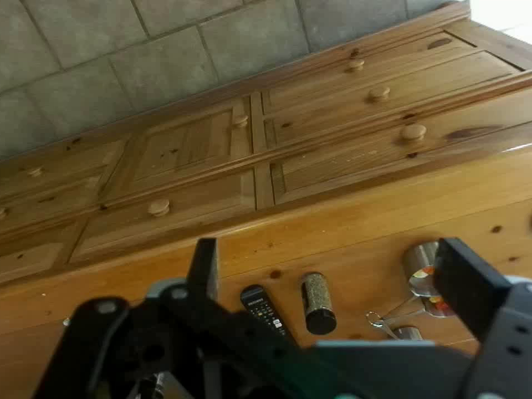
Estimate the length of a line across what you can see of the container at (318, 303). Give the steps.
Actual size ≈ 4.1 cm
Edge pixels: (303, 305), (331, 301)
Size in pixels = √((331 − 303)² + (305 − 301)²) = 28 px
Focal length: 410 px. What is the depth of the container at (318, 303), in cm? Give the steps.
Distance = focal length × actual size / size in pixels = 410 × 4.1 / 28 = 60.0 cm
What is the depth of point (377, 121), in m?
0.801
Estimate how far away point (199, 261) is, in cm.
13.9
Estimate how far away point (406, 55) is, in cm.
103.9
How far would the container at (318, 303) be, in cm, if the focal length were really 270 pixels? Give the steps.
Distance = focal length × actual size / size in pixels = 270 × 4.1 / 28 = 39.5 cm
